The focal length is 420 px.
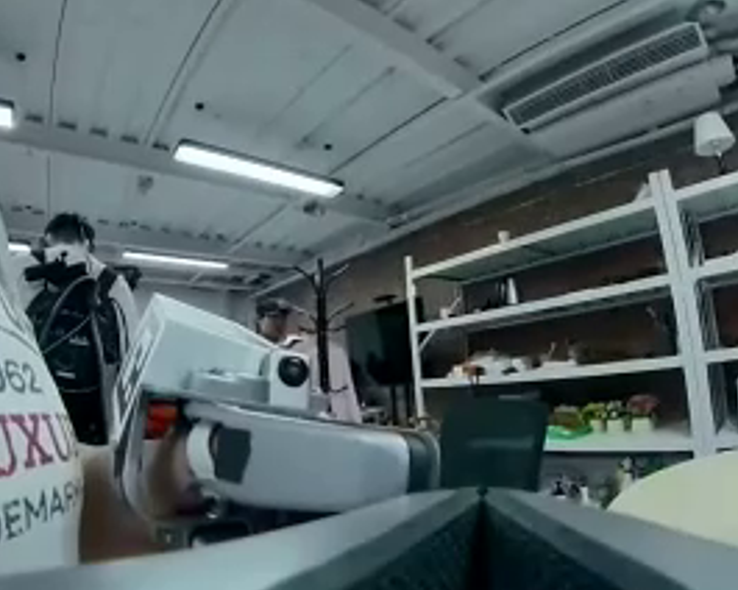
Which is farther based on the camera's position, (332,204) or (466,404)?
(332,204)

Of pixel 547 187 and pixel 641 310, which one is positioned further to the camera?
pixel 547 187

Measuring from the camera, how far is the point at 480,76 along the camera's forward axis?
2413 mm

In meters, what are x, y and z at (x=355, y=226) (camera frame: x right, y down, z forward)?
(-0.173, -0.789, 4.927)

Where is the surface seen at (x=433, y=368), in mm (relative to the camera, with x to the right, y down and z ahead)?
(559, 666, 3722)

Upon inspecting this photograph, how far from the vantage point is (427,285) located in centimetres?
383.8

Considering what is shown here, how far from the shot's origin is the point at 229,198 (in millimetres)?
4248

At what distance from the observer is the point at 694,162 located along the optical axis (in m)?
2.046

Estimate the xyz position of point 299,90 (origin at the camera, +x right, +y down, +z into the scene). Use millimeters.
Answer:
(-486, -1297, 2607)

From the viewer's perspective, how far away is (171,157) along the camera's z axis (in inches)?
131.22

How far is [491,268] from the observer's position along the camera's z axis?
300.5 centimetres

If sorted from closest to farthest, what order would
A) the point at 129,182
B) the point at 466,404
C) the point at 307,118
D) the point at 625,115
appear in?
the point at 466,404, the point at 625,115, the point at 307,118, the point at 129,182

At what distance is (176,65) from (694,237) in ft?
10.558

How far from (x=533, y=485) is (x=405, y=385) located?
107.99 inches

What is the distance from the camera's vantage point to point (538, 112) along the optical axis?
2288 mm

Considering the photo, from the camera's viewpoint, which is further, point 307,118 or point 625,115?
point 307,118

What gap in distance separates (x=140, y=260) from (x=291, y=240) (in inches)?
76.11

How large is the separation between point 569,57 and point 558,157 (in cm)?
82.8

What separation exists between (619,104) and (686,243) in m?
0.937

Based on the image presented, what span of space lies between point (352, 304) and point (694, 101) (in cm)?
383.2

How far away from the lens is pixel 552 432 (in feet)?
7.496

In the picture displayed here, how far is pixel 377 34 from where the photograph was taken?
76.24 inches

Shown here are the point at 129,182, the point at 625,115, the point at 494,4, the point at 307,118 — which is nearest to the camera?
the point at 494,4
